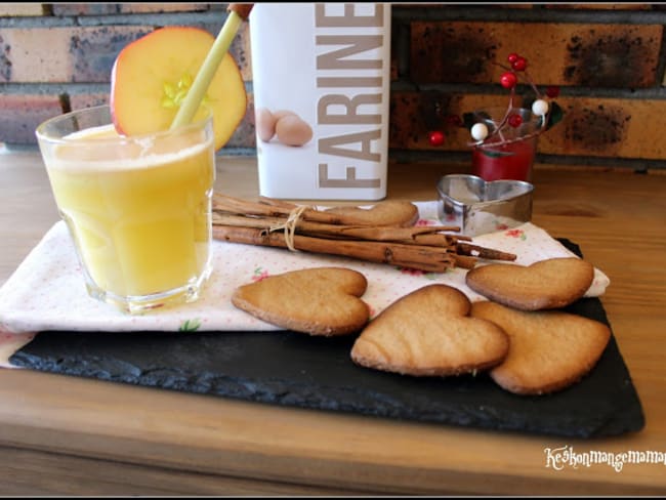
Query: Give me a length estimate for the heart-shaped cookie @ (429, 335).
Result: 6.6 centimetres
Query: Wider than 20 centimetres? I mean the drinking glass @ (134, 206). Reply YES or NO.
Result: NO
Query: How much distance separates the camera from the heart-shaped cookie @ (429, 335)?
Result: 39.5 centimetres
